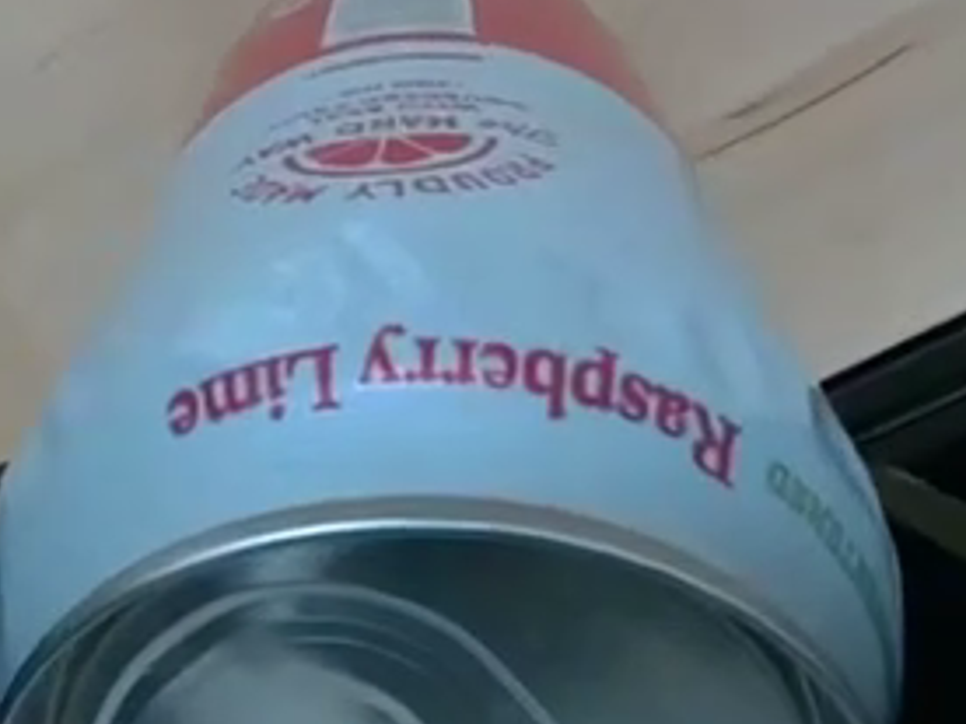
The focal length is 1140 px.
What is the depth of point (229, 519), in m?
0.07
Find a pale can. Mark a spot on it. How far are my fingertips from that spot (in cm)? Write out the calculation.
Where the fingertips would meet: at (434, 508), depth ≈ 11.0 cm
Pale can: at (435, 459), depth ≈ 6.5 cm
Forward = object depth − fingertip depth = 6.5 − 11.0 = -4.5 cm
Right of the fingertips ≈ -0.4 cm
Down from the fingertips ≈ -1.1 cm
Straight-line distance = √(forward² + right² + down²) = √((-4.5)² + (-0.4)² + (-1.1)²) = 4.6 cm
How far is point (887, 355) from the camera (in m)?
0.20
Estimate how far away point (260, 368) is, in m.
0.07
